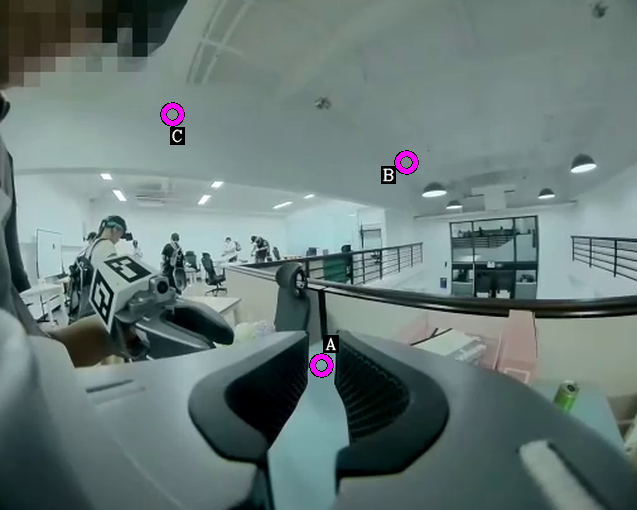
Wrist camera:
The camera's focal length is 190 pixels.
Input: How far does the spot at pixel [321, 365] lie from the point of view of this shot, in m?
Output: 0.76
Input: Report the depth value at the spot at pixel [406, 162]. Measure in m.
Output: 4.15
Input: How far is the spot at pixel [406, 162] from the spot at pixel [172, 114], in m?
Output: 4.79
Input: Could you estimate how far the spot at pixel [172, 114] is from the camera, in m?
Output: 1.60
